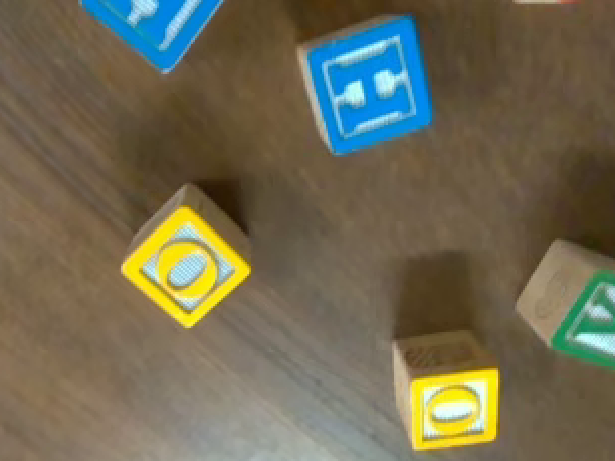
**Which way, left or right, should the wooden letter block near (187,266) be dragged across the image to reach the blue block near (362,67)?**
right

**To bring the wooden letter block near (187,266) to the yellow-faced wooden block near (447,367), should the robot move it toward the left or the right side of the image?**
right

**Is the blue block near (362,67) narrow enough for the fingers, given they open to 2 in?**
yep

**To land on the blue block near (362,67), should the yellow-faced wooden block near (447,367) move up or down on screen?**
up

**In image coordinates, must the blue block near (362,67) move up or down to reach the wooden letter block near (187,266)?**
down

